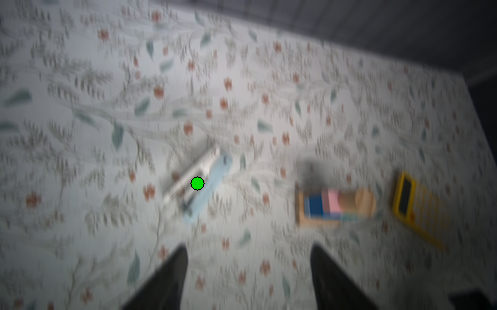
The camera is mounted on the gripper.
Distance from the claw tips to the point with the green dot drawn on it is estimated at 162 mm.
